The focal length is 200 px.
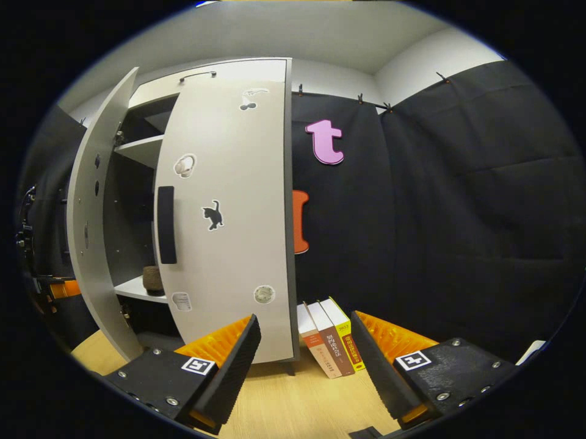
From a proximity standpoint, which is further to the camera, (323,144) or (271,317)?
(323,144)

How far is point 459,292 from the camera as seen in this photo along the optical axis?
586 mm

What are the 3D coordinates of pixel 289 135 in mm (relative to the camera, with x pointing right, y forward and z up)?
(-9, 385, 206)

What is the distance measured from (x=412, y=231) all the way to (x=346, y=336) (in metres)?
0.76

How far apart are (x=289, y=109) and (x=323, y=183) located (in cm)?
54.5

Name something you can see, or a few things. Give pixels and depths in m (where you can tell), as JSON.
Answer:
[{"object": "gap you can see shelves", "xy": [144, 149], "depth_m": 0.426}, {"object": "shoe cabinet", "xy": [202, 207], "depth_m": 0.334}, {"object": "wooden table", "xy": [287, 408]}]

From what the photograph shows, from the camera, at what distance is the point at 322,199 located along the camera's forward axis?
89.5cm

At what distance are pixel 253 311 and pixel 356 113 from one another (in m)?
1.24

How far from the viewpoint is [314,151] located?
2.964 feet

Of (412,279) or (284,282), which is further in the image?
(412,279)

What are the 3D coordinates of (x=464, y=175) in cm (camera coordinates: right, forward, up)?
(76.2, 59.9, 23.4)

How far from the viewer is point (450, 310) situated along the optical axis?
0.60 meters

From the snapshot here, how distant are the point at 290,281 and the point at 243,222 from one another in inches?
6.51

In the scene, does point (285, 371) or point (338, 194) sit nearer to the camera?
point (285, 371)

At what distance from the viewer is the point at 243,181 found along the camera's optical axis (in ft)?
1.17

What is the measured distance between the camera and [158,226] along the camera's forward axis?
276mm

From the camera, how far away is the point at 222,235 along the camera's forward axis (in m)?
0.34

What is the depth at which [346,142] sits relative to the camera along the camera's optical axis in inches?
37.26
